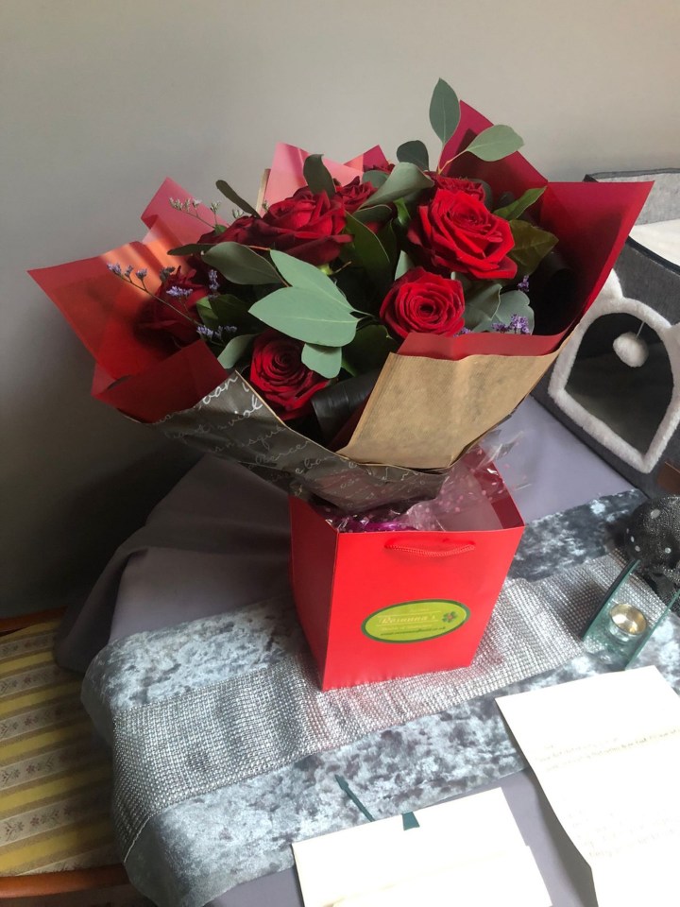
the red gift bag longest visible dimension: 18.4 cm
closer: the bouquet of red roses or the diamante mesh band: The bouquet of red roses
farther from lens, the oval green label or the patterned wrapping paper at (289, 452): The oval green label
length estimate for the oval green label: 9.4 cm
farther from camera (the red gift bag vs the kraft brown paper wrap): The red gift bag
